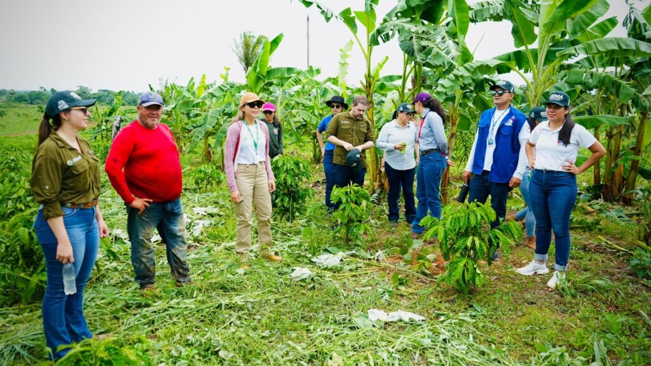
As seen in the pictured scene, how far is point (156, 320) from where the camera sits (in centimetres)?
347

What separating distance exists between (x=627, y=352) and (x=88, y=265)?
4.08m

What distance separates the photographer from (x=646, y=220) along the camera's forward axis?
5.64 meters

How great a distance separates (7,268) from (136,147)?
1508 mm

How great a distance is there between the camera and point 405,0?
676 cm

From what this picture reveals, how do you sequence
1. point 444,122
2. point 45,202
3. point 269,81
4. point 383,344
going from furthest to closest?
point 269,81 > point 444,122 > point 383,344 > point 45,202

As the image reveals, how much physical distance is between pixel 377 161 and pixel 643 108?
4176mm

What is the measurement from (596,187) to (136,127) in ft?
25.1

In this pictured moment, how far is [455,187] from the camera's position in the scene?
28.7 feet

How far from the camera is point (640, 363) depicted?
9.62ft

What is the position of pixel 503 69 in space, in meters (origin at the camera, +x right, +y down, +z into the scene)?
(2.96, -1.88, 6.84)

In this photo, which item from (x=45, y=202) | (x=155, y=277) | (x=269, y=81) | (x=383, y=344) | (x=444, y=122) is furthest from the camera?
(x=269, y=81)

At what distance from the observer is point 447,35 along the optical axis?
6.49 meters

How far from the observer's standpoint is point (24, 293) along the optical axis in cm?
351

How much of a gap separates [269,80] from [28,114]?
85.8 ft

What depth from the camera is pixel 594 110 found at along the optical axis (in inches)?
289

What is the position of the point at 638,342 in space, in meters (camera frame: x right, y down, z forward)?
(2.44, 1.24, 3.21)

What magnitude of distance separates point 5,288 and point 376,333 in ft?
11.3

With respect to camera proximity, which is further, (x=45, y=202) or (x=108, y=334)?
(x=108, y=334)

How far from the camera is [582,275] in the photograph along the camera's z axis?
4.55 metres

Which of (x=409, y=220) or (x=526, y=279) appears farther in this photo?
(x=409, y=220)

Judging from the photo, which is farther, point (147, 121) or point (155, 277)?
point (155, 277)

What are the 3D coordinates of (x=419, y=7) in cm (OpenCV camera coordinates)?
(155, -290, 683)
